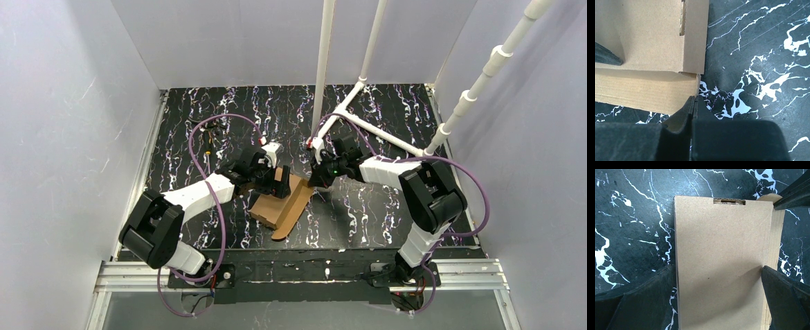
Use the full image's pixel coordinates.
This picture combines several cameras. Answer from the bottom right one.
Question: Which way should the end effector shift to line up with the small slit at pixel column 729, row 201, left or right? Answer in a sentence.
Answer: In the photo, the small slit at pixel column 729, row 201 is found to the right of the gripper.

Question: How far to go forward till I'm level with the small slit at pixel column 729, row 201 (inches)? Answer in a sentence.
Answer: For the fingertips to be even with the small slit at pixel column 729, row 201, the arm must advance 1.4 inches.

